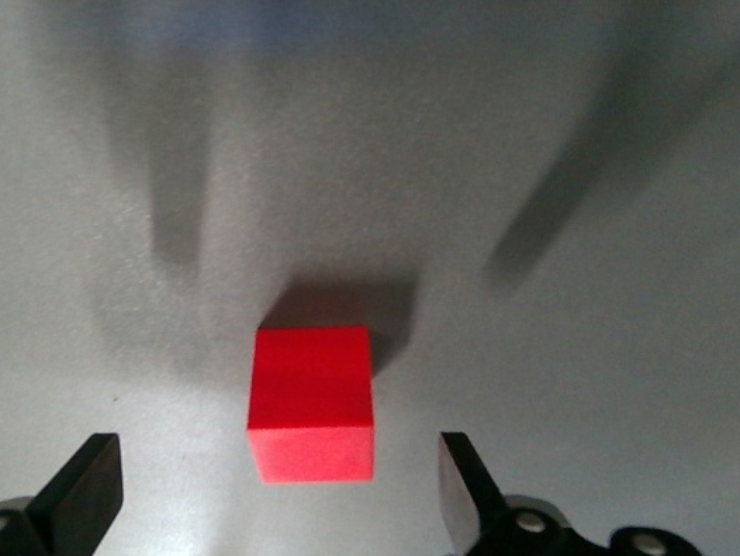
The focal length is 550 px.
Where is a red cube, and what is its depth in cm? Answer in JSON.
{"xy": [311, 428], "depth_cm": 14.4}
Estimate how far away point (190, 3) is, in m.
0.101
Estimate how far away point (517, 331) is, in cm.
16.6
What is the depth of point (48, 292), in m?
0.159
